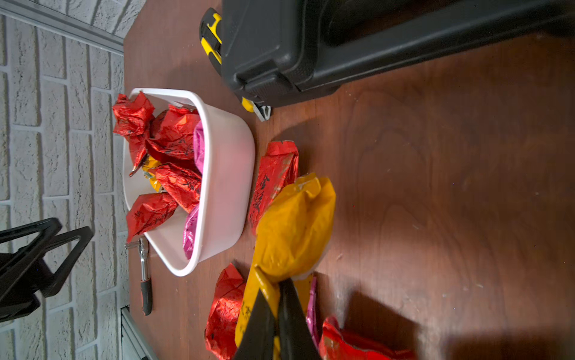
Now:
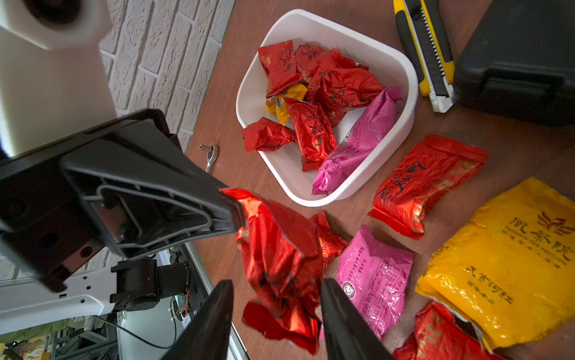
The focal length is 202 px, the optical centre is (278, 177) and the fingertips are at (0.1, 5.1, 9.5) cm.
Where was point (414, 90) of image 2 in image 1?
[203, 114]
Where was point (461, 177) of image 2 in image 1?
[284, 176]
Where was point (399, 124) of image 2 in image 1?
[207, 152]
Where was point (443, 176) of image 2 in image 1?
[275, 183]
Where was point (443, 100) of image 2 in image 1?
[262, 109]
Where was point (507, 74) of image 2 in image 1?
[247, 74]
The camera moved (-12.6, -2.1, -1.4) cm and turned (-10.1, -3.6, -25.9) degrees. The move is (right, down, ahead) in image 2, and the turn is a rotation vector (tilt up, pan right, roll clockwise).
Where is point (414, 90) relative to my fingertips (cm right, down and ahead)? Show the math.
Same point in image 1: (203, 114)
Lens distortion: small
Corrected for the turn = (203, 114) rotated by (10.1, 3.6, 25.9) degrees = (256, 48)
Parallax in x = 256 − 414 = -158 px
Pixels from centre = 256 − 278 = -22 px
Depth = (focal length × move right − pixels from centre × move ahead) / parallax = (202 × (-12.6) − (-22) × (-1.4)) / (-158) = (-2545.2 − 30.8) / (-158) = -2576 / (-158) = 16.3 cm
Right of the camera ≈ 11.1 cm
Down from the camera ≈ -6.6 cm
Offset = (right, down, depth) − fingertips = (11.1, -6.6, 16.3) − (0.1, 5.1, 9.5) = (11.0, -11.7, 6.8) cm
Is that point where the fingertips would close? no
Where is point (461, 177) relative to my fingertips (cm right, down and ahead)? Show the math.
Same point in image 1: (284, 176)
Lens distortion: small
Corrected for the turn = (284, 176) rotated by (10.1, 3.6, 25.9) degrees = (304, 147)
Parallax in x = 304 − 461 = -157 px
Pixels from centre = 304 − 278 = 26 px
Depth = (focal length × move right − pixels from centre × move ahead) / parallax = (202 × (-12.6) − 26 × (-1.4)) / (-157) = (-2545.2 − (-36.4)) / (-157) = -2508.8 / (-157) = 16.0 cm
Right of the camera = (x − centre x) × depth / focal length = (461 − 278) × 16.0 / 202 = 14.5 cm
Down from the camera = (y − centre y) × depth / focal length = (177 − 177) × 16.0 / 202 = 0.0 cm
Offset = (right, down, depth) − fingertips = (14.5, 0.0, 16.0) − (0.1, 5.1, 9.5) = (14.4, -5.1, 6.5) cm
Is that point where the fingertips would close? no
